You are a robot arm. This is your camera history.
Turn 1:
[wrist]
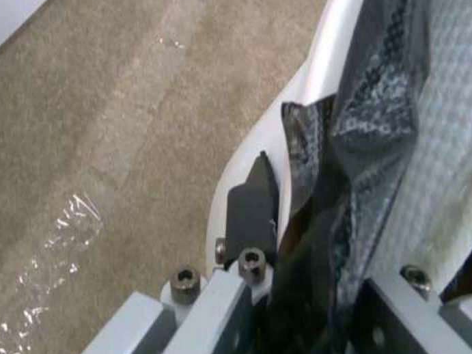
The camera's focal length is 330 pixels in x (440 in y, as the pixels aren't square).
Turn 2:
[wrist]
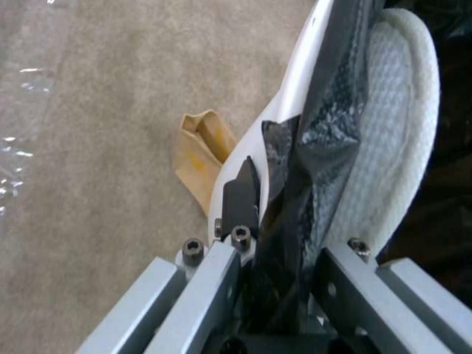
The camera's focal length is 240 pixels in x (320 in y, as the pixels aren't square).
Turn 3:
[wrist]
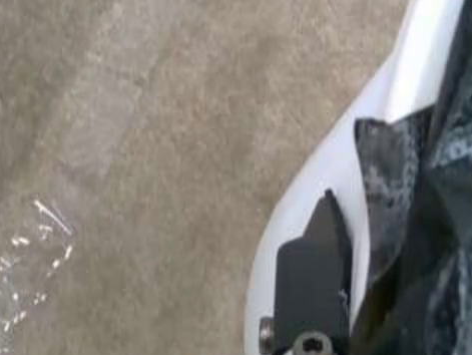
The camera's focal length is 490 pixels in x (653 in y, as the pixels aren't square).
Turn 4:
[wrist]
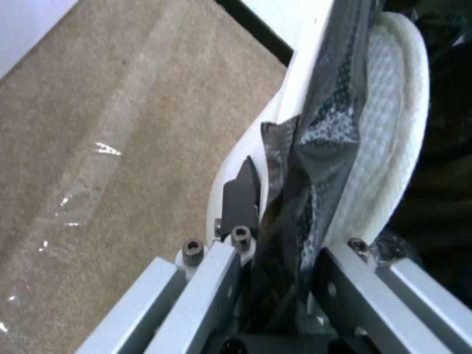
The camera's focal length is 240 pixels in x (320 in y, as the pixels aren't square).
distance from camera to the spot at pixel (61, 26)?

Around 0.485 metres.

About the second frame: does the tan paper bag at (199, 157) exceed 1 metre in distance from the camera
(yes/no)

No.

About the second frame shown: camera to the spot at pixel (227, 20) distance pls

Around 0.700 metres.

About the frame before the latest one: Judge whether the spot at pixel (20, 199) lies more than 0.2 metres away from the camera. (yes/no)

Yes.

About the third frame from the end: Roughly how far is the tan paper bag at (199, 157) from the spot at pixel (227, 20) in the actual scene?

Around 0.391 metres.

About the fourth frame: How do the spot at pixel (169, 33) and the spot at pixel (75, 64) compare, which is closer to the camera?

The spot at pixel (75, 64).

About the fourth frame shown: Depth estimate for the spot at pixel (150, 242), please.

Around 0.449 metres.

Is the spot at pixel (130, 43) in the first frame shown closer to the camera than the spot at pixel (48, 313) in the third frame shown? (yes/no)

No.

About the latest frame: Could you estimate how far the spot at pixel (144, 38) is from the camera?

Around 0.581 metres.

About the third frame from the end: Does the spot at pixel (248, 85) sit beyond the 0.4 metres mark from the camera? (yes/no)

Yes.

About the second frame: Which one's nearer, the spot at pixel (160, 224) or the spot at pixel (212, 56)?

The spot at pixel (160, 224).

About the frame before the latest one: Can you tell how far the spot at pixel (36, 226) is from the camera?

Around 0.500 metres.

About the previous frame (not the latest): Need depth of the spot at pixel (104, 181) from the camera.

Around 0.537 metres.

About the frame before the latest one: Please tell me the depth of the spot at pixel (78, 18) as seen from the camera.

Around 0.596 metres.

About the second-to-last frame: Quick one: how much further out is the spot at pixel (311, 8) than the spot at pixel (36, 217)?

Around 0.220 metres.

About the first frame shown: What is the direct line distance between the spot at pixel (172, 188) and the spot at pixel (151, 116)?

Around 0.100 metres.

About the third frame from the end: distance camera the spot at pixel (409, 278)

Around 0.077 metres.

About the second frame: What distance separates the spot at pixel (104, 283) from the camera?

Around 0.381 metres.

